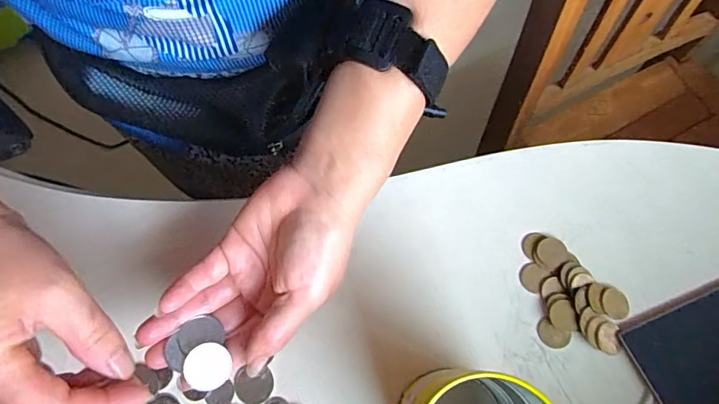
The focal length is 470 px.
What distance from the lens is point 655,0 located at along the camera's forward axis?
526mm

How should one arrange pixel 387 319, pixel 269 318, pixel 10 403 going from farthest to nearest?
pixel 387 319 → pixel 269 318 → pixel 10 403

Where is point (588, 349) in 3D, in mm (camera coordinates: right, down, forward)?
(146, 94, 297)

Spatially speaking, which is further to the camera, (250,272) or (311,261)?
(250,272)

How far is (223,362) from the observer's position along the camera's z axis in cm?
25.2

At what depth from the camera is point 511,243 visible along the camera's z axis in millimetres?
326

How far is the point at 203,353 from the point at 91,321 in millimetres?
61

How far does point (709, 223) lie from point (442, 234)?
0.587 feet

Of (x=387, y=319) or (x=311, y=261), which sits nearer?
(x=311, y=261)

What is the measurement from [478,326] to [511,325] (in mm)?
22

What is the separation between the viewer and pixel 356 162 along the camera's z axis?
0.245 m

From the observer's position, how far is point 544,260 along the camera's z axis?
1.038ft

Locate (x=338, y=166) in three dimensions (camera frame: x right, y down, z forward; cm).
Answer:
(-1.1, -1.9, 24.6)

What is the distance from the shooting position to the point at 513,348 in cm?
30.1

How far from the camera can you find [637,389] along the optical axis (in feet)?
0.953

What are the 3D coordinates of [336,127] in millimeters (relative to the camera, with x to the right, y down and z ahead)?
(-12, -40, 248)

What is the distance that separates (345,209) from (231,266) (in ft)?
0.257

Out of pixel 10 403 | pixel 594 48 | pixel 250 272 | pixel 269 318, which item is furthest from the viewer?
pixel 594 48

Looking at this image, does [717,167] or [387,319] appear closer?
[387,319]

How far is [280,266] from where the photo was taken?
0.794 feet

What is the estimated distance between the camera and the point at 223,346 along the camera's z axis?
10.00 inches

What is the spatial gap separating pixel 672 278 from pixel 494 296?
11.8cm

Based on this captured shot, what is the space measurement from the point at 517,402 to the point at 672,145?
0.225m
